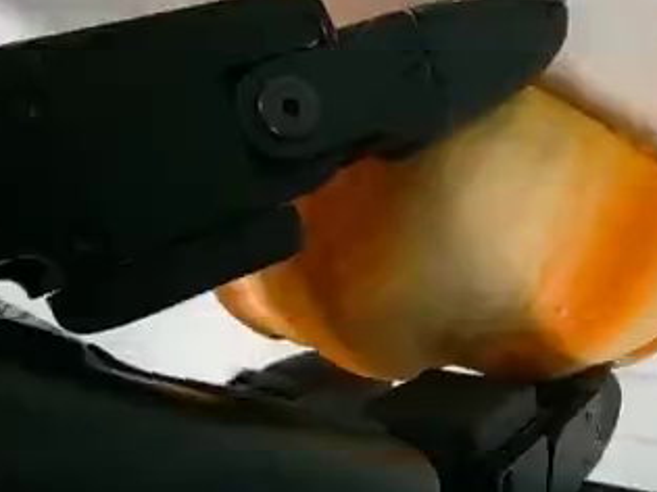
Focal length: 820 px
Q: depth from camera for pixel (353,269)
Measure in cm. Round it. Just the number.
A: 13
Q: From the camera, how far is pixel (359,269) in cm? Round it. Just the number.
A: 12
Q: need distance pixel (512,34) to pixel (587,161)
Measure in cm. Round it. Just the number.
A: 3
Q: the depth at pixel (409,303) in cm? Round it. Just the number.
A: 12
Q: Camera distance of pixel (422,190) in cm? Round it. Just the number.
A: 12
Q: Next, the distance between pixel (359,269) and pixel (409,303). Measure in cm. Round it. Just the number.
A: 1
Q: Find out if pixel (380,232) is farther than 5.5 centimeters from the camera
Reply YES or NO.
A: YES
